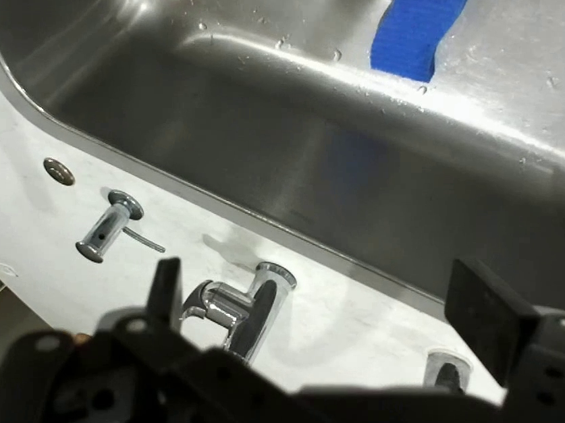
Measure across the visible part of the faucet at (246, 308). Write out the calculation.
Physical size ≈ 8.7 cm
Endpoints: (203, 283), (271, 323)
Size in the image = √((271 − 203)² + (323 − 283)²) = 79 px
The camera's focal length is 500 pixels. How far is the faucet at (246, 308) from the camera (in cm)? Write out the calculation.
Distance = focal length × physical size ÷ size in the image = 500 × 8.7 ÷ 79 = 55.1 cm
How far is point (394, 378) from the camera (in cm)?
64.4
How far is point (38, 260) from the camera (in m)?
0.98
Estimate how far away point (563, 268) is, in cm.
51.9
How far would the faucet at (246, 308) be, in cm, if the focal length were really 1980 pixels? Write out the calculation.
Distance = focal length × physical size ÷ size in the image = 1980 × 8.7 ÷ 79 = 218.1 cm
